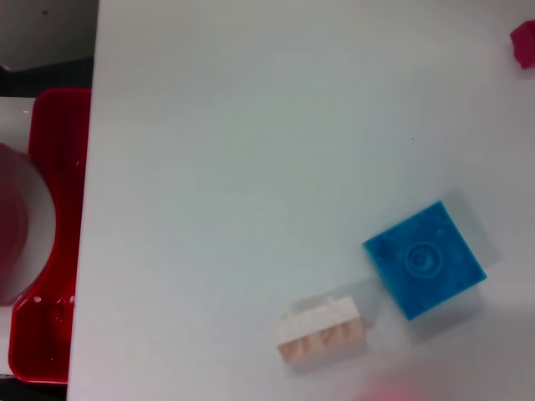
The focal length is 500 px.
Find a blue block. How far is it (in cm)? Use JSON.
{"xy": [424, 261], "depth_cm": 18.2}
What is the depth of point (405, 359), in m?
0.18
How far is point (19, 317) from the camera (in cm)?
60.8
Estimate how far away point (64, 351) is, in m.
0.66
